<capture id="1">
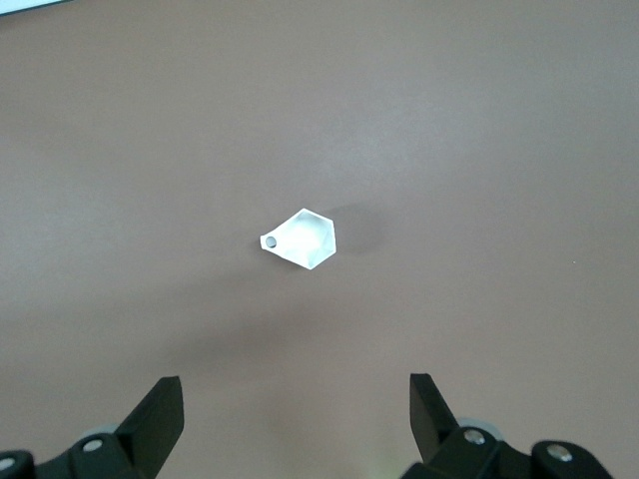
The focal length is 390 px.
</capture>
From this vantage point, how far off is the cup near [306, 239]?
It's about 58.1 cm away.
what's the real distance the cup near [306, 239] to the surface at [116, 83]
My estimate is 40.5 cm.
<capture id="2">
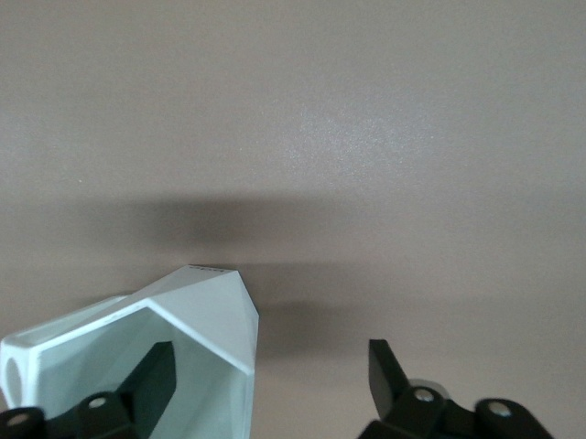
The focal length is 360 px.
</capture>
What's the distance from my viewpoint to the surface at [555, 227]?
Somewhere near 21.1 cm.
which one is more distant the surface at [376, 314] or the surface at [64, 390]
The surface at [376, 314] is farther.
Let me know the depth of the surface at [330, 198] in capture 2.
Depth: 21.1 cm.
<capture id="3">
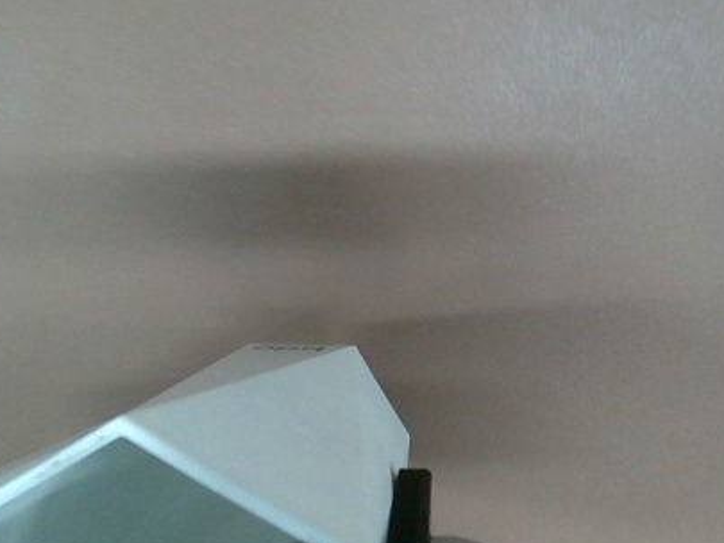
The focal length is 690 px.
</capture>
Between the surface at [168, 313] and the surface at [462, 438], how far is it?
Approximately 11.3 cm.
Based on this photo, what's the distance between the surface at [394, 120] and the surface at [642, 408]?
Looks like 13.0 cm.
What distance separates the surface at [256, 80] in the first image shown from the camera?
Around 61.7 cm.
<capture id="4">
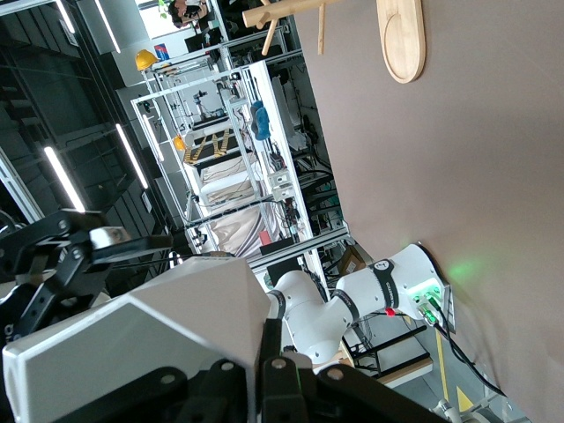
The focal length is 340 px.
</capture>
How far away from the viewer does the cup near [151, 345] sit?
Approximately 15.5 cm.
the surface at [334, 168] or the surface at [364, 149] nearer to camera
The surface at [364, 149] is closer to the camera.
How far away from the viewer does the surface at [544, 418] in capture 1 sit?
Around 67.2 cm.
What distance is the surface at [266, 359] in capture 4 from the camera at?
I'd say 12.5 cm.
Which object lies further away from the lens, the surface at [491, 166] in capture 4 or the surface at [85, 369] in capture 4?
The surface at [491, 166] in capture 4, by depth.
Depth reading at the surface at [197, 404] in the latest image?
Somewhere near 9.0 cm.
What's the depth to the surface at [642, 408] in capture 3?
About 23.1 cm from the camera.
